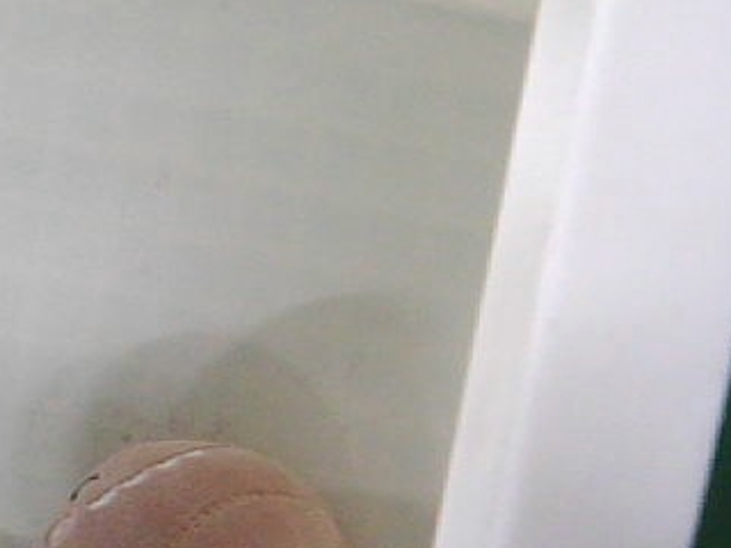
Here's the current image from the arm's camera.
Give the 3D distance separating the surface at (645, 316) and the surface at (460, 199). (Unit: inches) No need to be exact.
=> Roughly 9 in.
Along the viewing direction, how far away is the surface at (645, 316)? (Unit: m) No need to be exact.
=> Roughly 0.08 m.
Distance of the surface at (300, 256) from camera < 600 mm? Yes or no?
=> Yes.
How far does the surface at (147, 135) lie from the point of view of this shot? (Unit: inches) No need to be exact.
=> Roughly 12 in.
